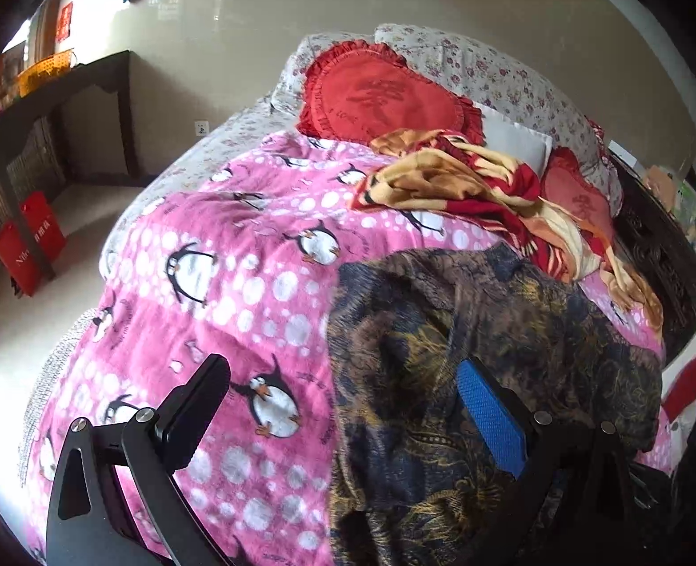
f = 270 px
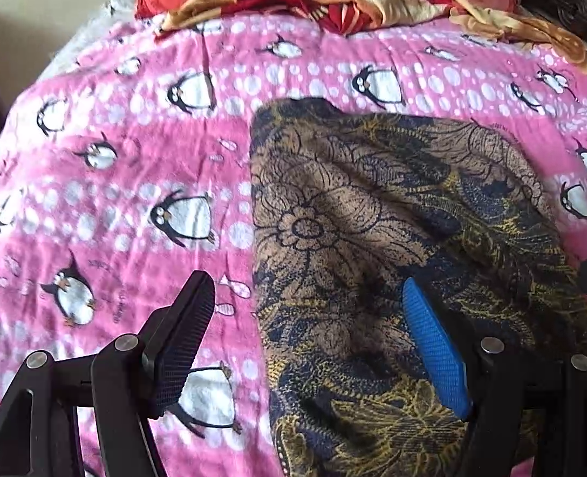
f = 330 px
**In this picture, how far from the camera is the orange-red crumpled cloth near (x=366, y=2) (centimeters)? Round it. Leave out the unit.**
34

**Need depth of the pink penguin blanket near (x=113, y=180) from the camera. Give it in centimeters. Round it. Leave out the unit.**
26

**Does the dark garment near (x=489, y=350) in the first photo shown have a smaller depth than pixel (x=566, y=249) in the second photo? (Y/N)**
Y.

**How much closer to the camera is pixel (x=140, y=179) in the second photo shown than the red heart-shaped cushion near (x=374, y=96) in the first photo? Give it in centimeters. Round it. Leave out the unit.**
25

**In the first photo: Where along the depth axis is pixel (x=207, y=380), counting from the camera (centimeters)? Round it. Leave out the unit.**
9

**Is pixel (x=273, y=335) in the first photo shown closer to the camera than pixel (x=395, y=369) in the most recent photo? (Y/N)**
N.

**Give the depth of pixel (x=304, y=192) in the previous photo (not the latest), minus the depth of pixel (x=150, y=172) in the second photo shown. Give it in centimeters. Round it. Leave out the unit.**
5

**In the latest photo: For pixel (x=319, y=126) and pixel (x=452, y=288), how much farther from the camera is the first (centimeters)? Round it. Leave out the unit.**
5

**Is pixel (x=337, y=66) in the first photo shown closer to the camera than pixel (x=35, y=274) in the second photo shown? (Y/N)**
N.

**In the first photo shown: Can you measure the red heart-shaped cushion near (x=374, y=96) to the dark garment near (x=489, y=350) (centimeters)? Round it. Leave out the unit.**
57

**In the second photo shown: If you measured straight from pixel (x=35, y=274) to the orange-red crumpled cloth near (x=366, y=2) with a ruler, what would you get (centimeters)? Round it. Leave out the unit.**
47

